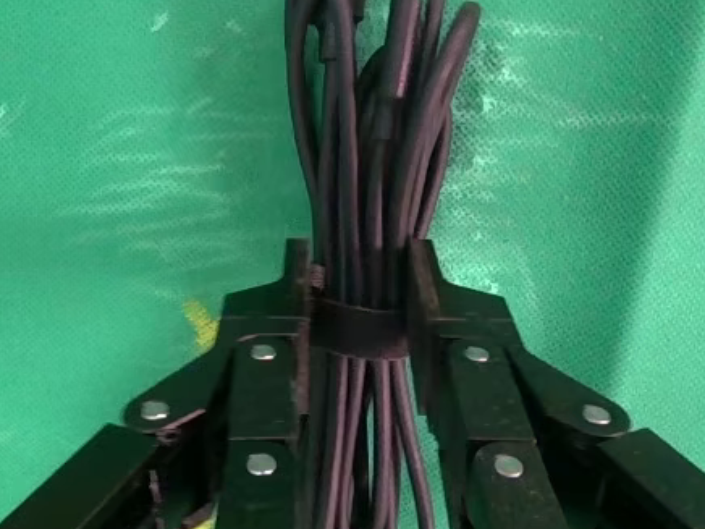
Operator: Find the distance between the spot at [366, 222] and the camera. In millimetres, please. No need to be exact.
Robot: about 156 millimetres
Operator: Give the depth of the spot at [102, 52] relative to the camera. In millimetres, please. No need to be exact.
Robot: about 174 millimetres
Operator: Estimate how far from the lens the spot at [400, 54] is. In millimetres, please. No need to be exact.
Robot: about 148 millimetres
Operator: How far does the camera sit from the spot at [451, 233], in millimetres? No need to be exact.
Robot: about 183 millimetres
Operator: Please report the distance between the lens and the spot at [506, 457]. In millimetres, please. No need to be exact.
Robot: about 97 millimetres
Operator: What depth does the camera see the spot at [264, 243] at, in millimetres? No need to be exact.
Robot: about 185 millimetres
